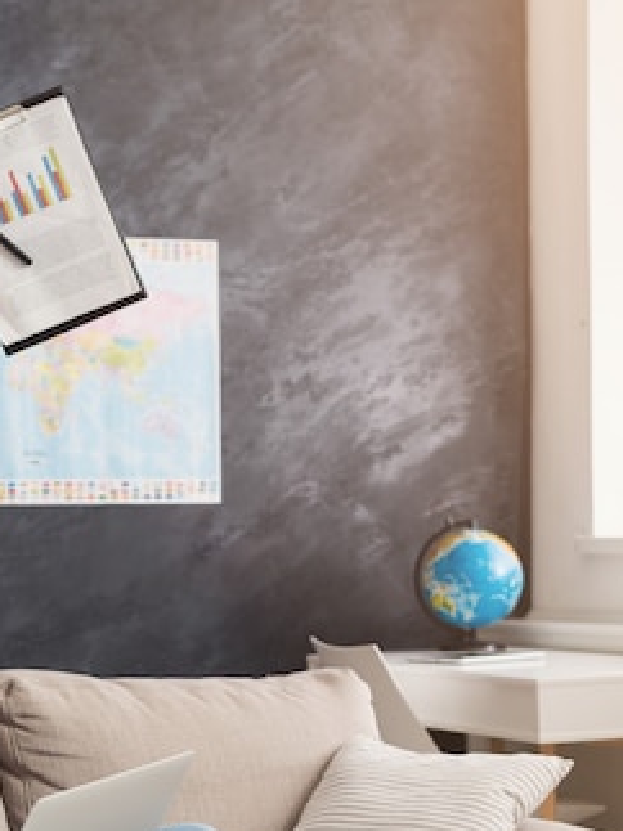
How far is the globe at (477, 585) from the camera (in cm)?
446.1
